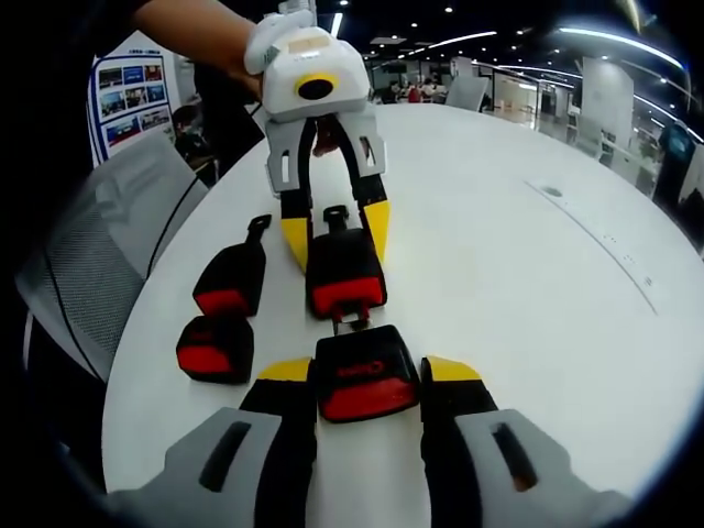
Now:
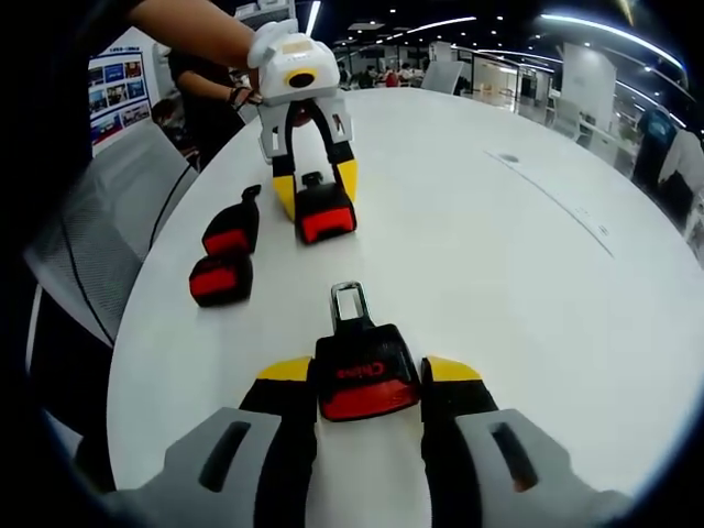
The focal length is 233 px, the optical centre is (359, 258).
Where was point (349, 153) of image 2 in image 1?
[380, 191]
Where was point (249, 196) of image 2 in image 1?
[256, 230]
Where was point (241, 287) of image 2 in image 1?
[237, 372]
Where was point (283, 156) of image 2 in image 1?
[294, 191]
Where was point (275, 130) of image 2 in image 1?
[286, 154]
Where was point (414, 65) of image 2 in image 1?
[436, 81]
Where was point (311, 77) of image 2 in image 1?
[329, 85]
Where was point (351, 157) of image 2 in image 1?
[382, 197]
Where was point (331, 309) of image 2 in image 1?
hidden
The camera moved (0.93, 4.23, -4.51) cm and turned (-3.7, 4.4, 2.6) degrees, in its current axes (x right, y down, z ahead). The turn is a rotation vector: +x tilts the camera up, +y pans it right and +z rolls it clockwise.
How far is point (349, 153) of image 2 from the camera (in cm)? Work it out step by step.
Same point in image 1: (380, 191)
Lens distortion: too large to triangulate
Depth ≈ 22.5 cm
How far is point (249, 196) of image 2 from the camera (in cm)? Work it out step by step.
Same point in image 1: (256, 230)
Lens distortion: too large to triangulate
Depth ≈ 28.6 cm
